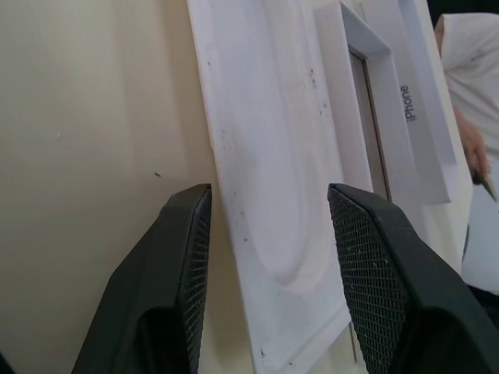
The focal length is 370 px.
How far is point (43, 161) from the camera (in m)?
0.074
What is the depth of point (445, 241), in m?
0.368
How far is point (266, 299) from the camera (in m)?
0.107
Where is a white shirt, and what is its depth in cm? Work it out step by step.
Pixel: (483, 54)
Edge pixels: (486, 14), (486, 147)
Span in pixels = 147 - 14 = 133 px
Real span ≈ 34.6 cm
Distance = focal length * real span / span in pixels = 370 * 34.6 / 133 = 96.3 cm
